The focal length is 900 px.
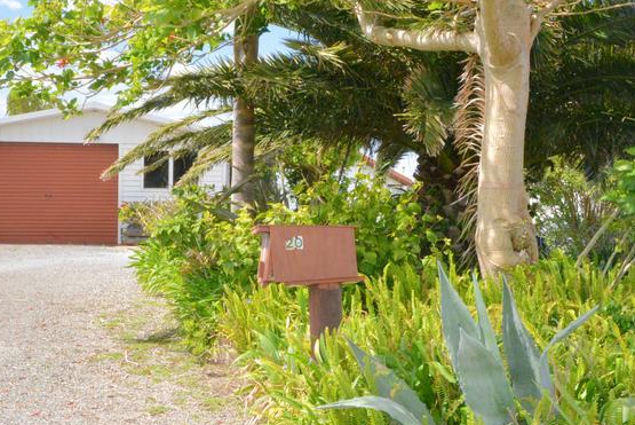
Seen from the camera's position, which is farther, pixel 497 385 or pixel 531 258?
pixel 531 258

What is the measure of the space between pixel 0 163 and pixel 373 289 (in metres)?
19.1

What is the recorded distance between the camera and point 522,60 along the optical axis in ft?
25.7

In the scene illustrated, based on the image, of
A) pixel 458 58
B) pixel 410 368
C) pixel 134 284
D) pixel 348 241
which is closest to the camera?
pixel 410 368

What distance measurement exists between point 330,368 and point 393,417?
45.3 inches

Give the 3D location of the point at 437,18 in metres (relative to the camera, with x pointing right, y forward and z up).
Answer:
(1.24, 9.60, 2.01)

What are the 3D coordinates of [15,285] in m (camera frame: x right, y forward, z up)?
(-4.22, 12.32, -1.02)

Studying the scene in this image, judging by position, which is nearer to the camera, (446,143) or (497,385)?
(497,385)

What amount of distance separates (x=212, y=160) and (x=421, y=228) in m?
6.44

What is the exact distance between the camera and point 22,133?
78.6ft

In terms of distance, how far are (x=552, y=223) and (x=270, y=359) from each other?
10487 mm

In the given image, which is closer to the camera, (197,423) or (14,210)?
(197,423)

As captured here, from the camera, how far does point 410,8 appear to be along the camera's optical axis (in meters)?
10.2

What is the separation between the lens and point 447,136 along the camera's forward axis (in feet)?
33.2

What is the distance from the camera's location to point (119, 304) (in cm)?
1126

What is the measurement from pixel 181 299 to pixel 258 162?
3050mm

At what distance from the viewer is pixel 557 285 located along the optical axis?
6.69 m

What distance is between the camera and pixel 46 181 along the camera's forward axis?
2415 cm

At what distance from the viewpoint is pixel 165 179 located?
25.6m

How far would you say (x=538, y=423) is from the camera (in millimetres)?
3404

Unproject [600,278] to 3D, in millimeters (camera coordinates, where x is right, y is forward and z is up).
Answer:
(2121, 6887, -504)

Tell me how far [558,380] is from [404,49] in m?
7.10

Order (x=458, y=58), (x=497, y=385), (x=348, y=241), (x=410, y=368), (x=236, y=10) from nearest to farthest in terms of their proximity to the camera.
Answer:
1. (x=497, y=385)
2. (x=410, y=368)
3. (x=348, y=241)
4. (x=236, y=10)
5. (x=458, y=58)
